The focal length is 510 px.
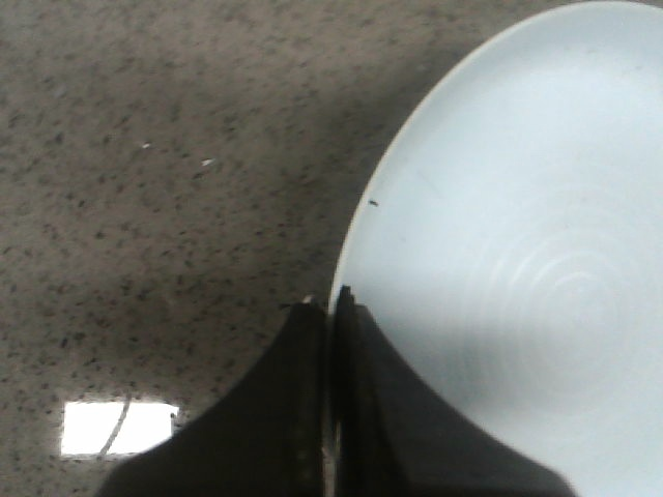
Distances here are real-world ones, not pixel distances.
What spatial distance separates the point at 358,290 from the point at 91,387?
4.01 inches

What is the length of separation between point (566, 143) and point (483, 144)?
3.0 cm

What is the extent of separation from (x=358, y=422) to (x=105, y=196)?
14.2 cm

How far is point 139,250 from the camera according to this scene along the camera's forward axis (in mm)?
185

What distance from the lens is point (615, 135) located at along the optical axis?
17.3cm

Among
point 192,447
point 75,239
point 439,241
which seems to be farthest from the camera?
point 75,239

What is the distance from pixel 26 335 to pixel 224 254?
71mm

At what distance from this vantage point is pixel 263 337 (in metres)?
0.189

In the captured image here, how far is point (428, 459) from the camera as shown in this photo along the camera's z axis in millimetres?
63

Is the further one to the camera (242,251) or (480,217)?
(242,251)

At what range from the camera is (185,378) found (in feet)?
0.598

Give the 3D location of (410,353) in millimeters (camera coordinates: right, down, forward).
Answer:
(24, 39, 156)

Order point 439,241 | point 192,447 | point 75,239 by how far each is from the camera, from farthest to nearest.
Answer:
point 75,239, point 439,241, point 192,447

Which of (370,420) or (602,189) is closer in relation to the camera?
(370,420)

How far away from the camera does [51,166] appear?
18.3 cm

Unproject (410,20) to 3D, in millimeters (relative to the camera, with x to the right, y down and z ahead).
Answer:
(33, -85, 212)

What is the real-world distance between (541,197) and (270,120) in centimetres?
10.2

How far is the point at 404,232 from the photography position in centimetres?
15.5

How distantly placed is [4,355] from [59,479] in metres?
0.046

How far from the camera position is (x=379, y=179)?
0.151 meters

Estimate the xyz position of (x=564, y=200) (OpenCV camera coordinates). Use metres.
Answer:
(0.077, -0.008, 0.169)

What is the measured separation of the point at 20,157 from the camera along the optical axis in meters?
0.182

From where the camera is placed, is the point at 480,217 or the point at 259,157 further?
the point at 259,157
